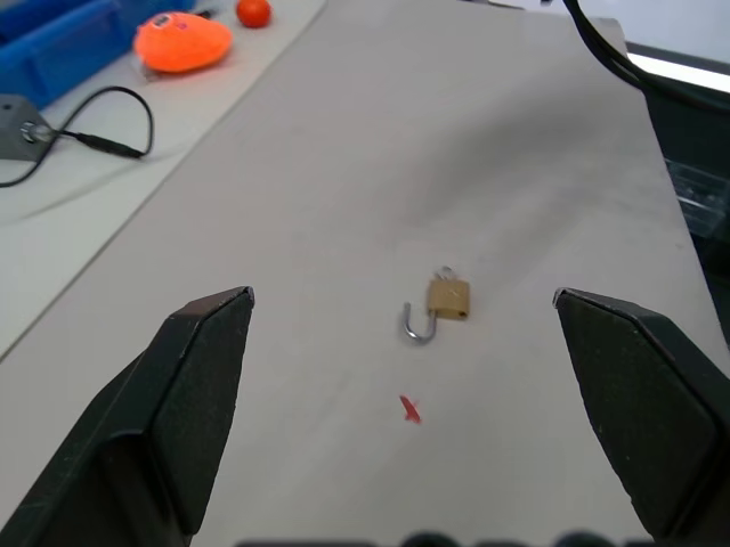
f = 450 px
Question: please estimate depth for the surface at (200, 73)
Use a full sentence.
Answer: The scene depth at the surface at (200, 73) is 46.7 cm.

Question: please estimate depth for the surface at (276, 107)
Use a full sentence.
Answer: The scene depth at the surface at (276, 107) is 42.7 cm.

Question: please estimate depth for the surface at (389, 372)
Use a full sentence.
Answer: The scene depth at the surface at (389, 372) is 23.3 cm.

Question: please estimate depth for the surface at (502, 125)
Use a full sentence.
Answer: The scene depth at the surface at (502, 125) is 39.7 cm.

Question: please estimate depth for the surface at (402, 298)
Use a full sentence.
Answer: The scene depth at the surface at (402, 298) is 26.6 cm.

Question: please estimate depth for the surface at (314, 319)
Use a full sentence.
Answer: The scene depth at the surface at (314, 319) is 25.5 cm.

Question: Need depth of the surface at (226, 84) from the camera. Use a full sentence.
Answer: The z-distance from the camera to the surface at (226, 84) is 45.2 cm.

Question: What distance is there between the surface at (276, 107) and the surface at (200, 73)? Use a full sentence.
Answer: Going straight from the surface at (276, 107) to the surface at (200, 73) covers 11.0 cm.

